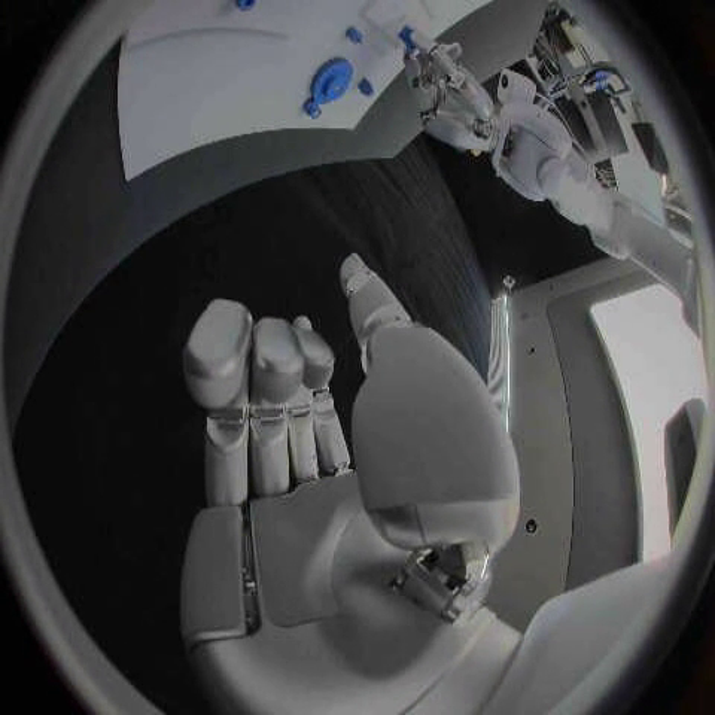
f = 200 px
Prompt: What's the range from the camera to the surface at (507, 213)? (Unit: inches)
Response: 77.0 inches

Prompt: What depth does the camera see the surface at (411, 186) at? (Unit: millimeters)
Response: 1339 millimeters

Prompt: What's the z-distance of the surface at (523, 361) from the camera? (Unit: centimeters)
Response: 181.0 centimeters

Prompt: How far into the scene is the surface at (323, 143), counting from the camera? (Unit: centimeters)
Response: 31.0 centimeters

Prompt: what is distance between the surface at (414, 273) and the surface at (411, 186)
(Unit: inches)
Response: 26.1 inches

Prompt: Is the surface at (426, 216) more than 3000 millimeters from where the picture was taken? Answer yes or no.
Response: no

